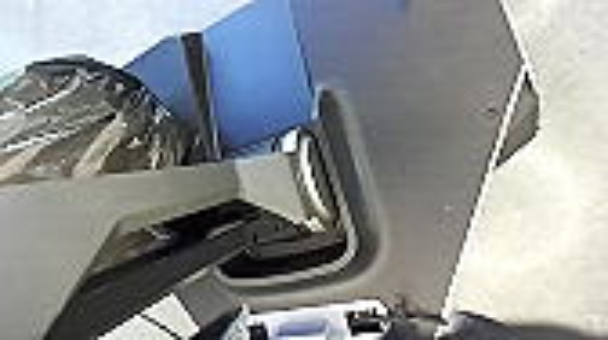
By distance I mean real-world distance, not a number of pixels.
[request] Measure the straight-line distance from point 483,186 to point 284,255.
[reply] 251 mm
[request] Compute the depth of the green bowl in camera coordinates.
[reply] Can't see any green bowl
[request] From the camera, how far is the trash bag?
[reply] 307 mm
